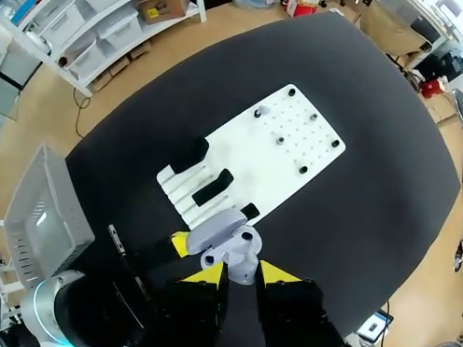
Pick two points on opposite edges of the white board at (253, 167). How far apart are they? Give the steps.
Real span ≈ 15.8 cm
Opposite edges: (222, 126), (280, 203)
Span in pixels = √((280 − 222)² + (203 − 126)²) = 96 px
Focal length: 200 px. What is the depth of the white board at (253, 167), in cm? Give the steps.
Depth = focal length × real span ÷ span in pixels = 200 × 15.8 ÷ 96 = 32.9 cm
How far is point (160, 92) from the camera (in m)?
0.322
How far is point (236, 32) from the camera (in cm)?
115.1
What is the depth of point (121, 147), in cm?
31.1
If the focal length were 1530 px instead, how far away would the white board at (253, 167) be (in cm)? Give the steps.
Depth = focal length × real span ÷ span in pixels = 1530 × 15.8 ÷ 96 = 251.8 cm
